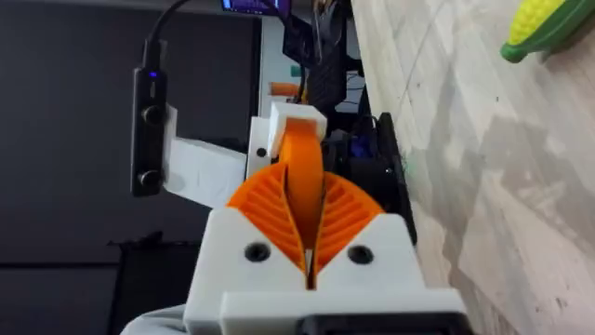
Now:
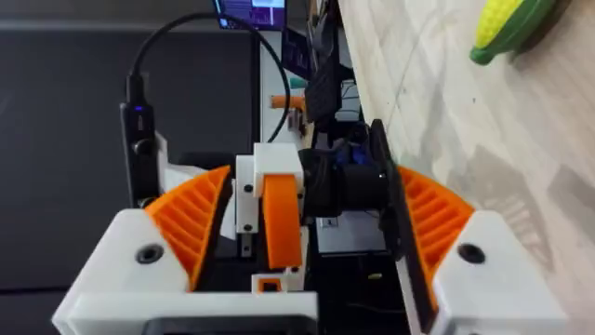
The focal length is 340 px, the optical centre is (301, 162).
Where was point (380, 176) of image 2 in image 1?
[387, 170]
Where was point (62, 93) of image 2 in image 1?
[57, 68]
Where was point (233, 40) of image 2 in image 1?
[235, 25]
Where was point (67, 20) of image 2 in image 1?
out of view
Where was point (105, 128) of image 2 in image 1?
[100, 107]
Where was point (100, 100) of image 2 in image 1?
[96, 78]
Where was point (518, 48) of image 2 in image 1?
[553, 48]
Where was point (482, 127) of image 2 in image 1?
[505, 127]
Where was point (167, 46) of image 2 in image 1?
[167, 26]
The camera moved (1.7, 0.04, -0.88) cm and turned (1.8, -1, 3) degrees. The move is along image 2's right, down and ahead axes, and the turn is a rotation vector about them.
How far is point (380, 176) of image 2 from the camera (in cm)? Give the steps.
In image 1: (387, 170)
Lens distortion: small
Without the rotation = (387, 170) rotated by (-1.8, 1, -3) degrees = (394, 176)
Shift in x = 394 − 380 = 14 px
Pixels from centre = 394 − 301 = 93 px
Depth = (focal length × move right − pixels from centre × move ahead) / shift = (340 × 1.7 − 93 × (-0.88)) / 14 = (578 − (-81.84)) / 14 = 659.84 / 14 = 47.1 cm
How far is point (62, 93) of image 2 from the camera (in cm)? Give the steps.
In image 1: (57, 68)
Lens distortion: small
Without the rotation = (57, 68) rotated by (-1.8, 1, -3) degrees = (63, 93)
Shift in x = 63 − 62 = 1 px, too small to triangulate
Estimated depth ≈ 243.4 cm
